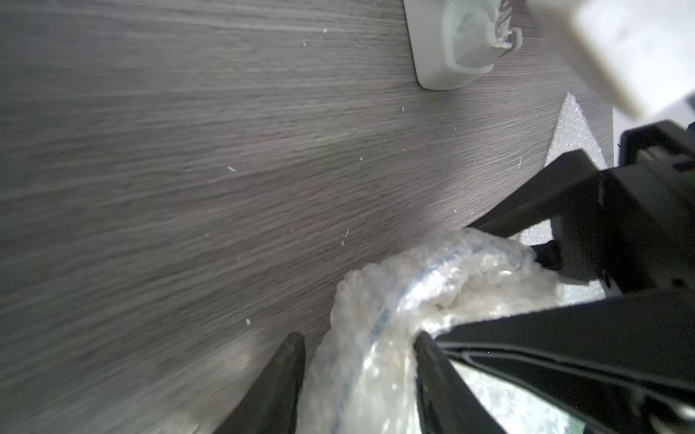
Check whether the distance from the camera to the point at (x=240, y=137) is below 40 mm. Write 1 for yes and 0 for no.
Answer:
0
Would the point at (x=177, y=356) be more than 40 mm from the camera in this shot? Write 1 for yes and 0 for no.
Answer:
1
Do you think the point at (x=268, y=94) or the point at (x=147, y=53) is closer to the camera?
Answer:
the point at (x=147, y=53)
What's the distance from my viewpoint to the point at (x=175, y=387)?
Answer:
93 mm
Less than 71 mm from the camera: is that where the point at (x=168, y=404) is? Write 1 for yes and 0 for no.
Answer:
0
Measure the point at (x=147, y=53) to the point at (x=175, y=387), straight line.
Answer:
114 mm
